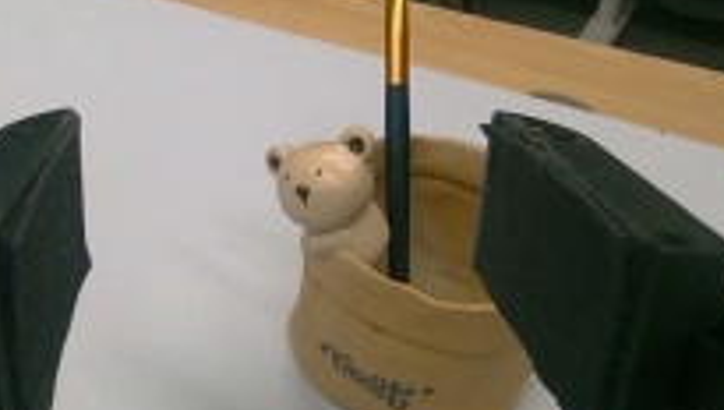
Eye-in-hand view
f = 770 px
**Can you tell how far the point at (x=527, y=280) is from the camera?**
9.9 centimetres.

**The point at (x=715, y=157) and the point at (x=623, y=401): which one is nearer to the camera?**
The point at (x=623, y=401).

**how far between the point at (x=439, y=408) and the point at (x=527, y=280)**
14.9 centimetres.

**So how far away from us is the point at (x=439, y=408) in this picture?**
23.9 centimetres.

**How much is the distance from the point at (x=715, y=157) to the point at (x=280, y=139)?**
19.7 centimetres.

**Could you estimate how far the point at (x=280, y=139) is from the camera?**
38.1 centimetres.

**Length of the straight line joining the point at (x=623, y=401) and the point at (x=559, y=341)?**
1.1 centimetres.

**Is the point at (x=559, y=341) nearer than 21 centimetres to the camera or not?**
Yes.

